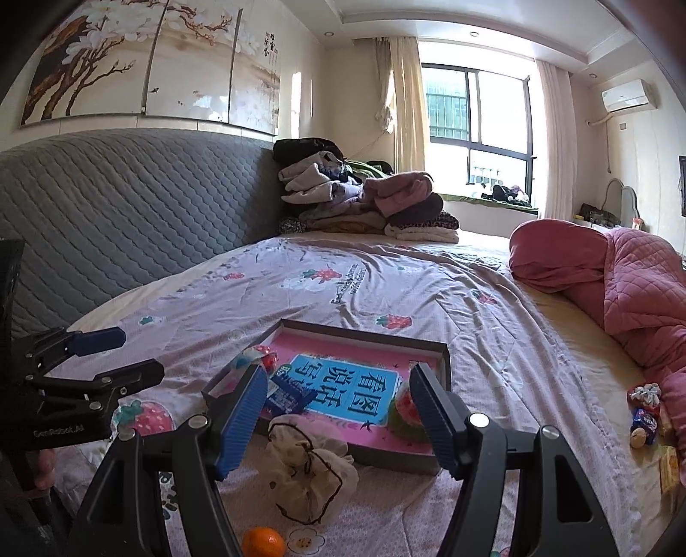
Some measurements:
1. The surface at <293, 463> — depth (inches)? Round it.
The surface at <293, 463> sits about 8 in away.
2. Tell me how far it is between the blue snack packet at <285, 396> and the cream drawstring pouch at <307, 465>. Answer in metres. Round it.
approx 0.11 m
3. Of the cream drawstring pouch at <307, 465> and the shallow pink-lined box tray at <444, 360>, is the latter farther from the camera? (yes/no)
yes
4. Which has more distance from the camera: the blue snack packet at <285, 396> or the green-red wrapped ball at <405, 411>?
The blue snack packet, it's more distant.
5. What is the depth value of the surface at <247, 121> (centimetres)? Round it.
About 135 cm from the camera.
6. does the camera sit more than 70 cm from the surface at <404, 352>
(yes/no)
no
